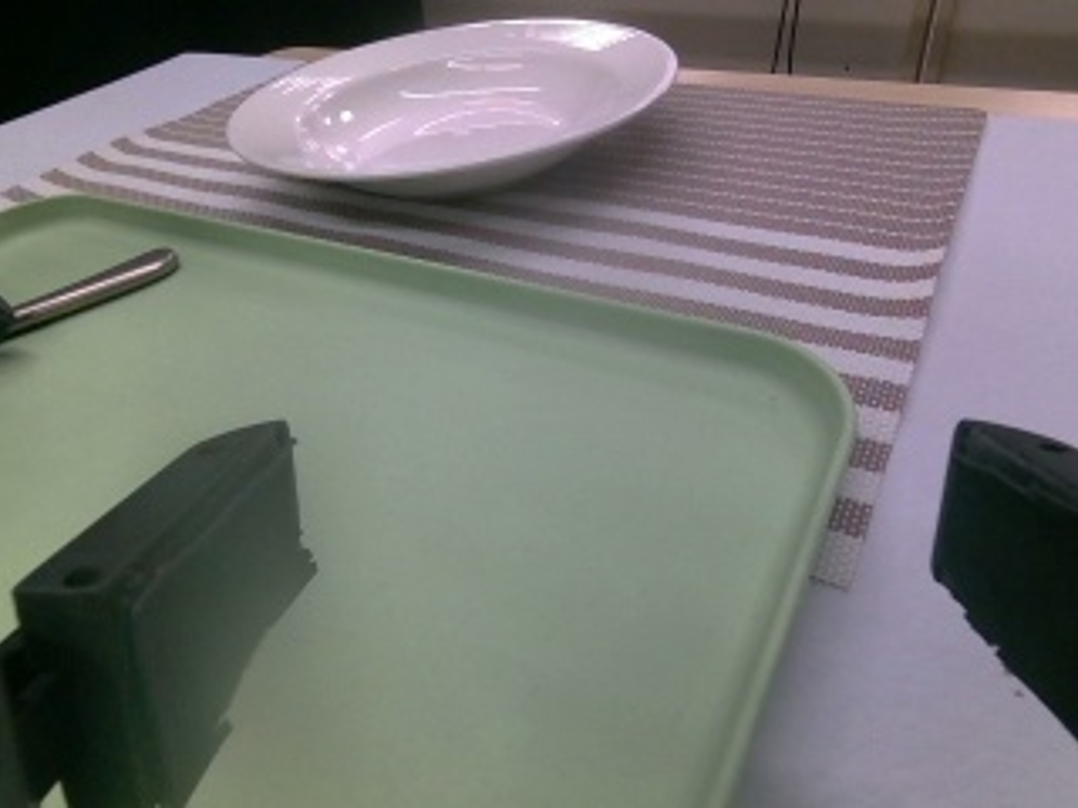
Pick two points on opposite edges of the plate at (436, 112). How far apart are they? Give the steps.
Physical span ≈ 19.3 cm
Opposite edges: (231, 139), (669, 84)
Span in pixels = √((669 - 231)² + (139 - 84)²) = 441 px
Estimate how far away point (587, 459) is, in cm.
19.0
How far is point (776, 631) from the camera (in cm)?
13.6
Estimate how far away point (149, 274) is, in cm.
28.2
